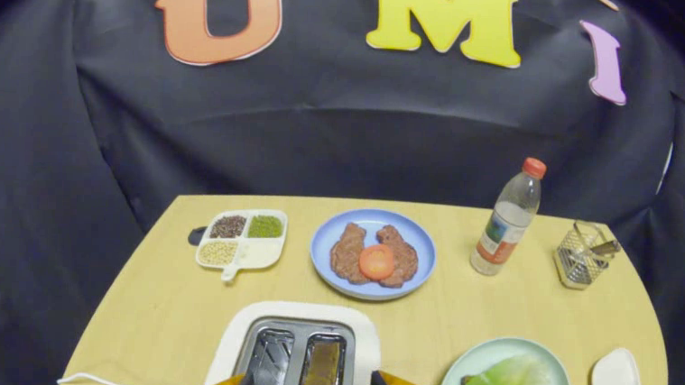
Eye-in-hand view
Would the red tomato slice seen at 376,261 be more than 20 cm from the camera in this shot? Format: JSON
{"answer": true}
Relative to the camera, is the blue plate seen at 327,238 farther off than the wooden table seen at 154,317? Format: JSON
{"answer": true}
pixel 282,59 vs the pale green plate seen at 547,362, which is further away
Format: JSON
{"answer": "pixel 282,59"}
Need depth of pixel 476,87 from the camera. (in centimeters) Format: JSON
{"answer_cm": 59.7}
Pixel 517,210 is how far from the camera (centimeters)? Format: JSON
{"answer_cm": 36.6}
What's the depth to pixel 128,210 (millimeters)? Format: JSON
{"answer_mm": 706}
